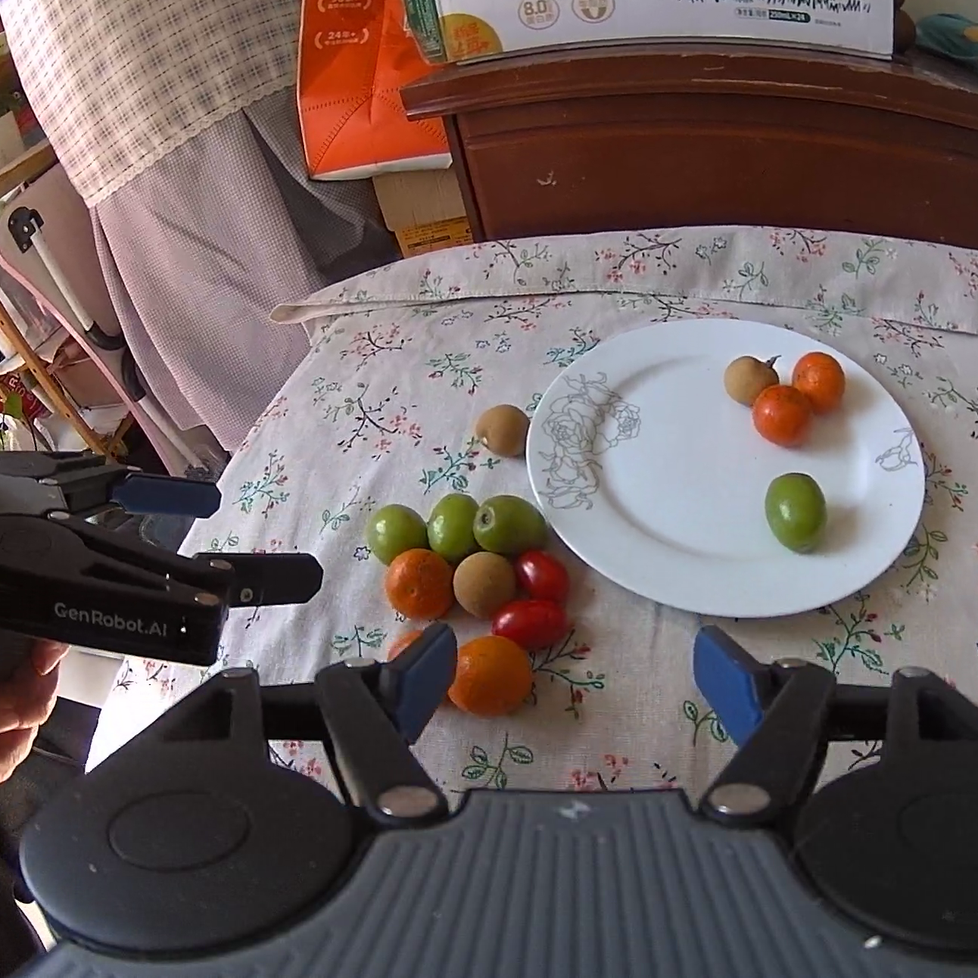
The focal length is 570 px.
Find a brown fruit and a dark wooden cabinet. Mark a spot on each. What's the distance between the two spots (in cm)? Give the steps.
Brown fruit: pixel (484, 583), depth ≈ 23.5 cm
Dark wooden cabinet: pixel (740, 169), depth ≈ 34.3 cm
Offset in the image plane ≈ 31.7 cm
Depth offset = 34.3 - 23.5 = 10.8 cm
Total distance = √(offset in the image plane² + depth offset²) = √(31.7² + 10.8²) = 33.5 cm
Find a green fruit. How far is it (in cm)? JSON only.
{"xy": [795, 511], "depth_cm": 22.7}
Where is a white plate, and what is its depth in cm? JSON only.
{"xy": [657, 517], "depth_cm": 26.2}
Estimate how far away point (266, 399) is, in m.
0.620
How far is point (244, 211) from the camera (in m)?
0.455
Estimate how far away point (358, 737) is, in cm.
6.9
